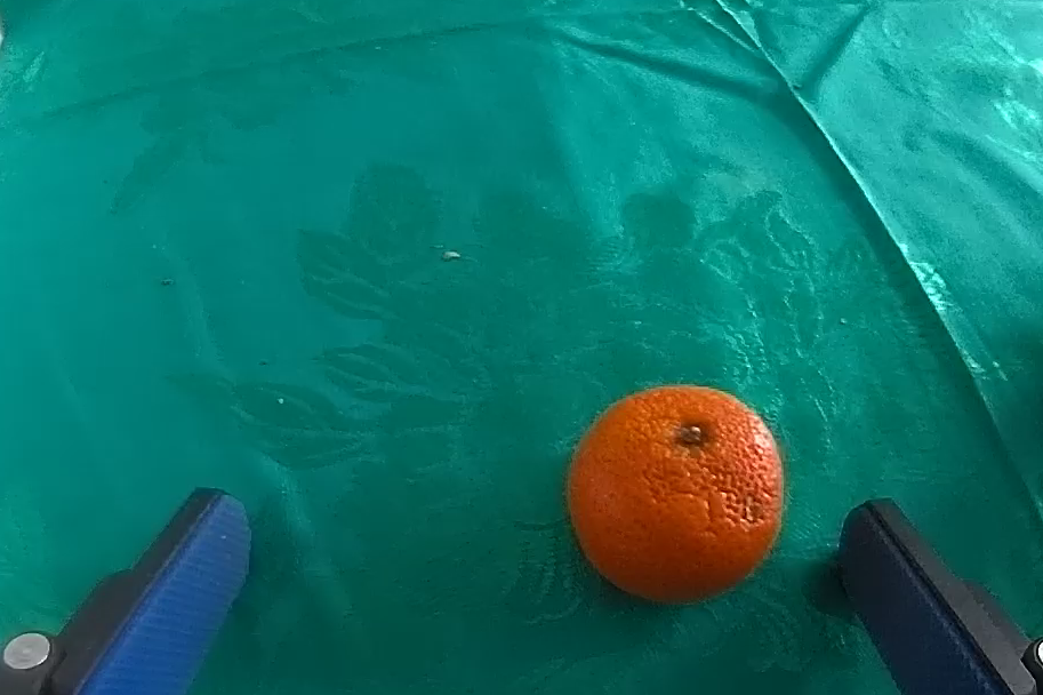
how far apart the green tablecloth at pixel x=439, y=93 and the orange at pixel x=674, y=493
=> About 12.9 centimetres.
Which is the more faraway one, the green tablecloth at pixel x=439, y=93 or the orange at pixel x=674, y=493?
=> The green tablecloth.
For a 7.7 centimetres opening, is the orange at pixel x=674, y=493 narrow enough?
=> Yep.
